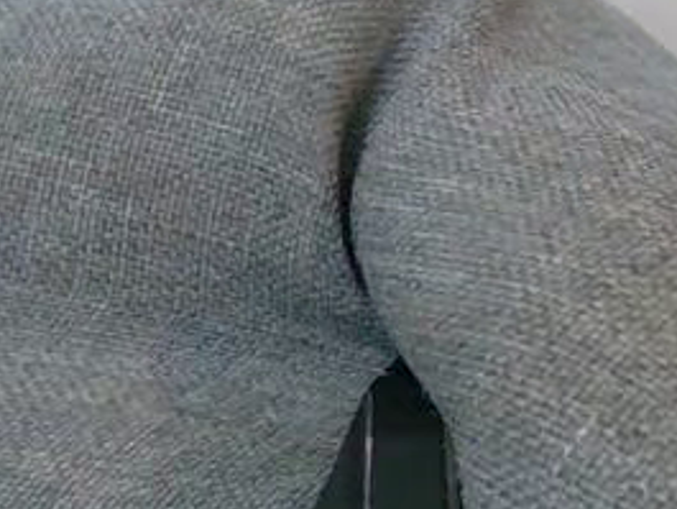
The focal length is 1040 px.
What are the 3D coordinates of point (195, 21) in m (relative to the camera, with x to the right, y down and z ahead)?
(-0.015, -0.024, 0.108)

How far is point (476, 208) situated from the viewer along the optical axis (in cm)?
8.8

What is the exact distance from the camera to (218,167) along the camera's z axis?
0.347 ft

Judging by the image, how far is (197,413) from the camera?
0.346 ft

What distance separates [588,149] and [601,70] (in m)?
0.019

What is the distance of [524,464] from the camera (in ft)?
0.234

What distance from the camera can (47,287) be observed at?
10.5 cm

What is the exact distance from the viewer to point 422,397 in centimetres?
8.8

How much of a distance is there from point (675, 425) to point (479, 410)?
15mm

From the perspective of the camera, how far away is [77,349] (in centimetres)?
10.5

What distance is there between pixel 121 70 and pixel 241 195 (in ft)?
0.058

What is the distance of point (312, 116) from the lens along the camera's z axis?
106mm

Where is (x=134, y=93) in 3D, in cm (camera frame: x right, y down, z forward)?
(-2.1, -1.6, 10.6)

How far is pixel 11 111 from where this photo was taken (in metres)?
0.105

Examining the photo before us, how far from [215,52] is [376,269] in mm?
30

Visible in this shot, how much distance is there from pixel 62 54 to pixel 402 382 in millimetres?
49

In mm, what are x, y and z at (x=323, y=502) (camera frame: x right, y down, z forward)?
(-1, 19, 78)
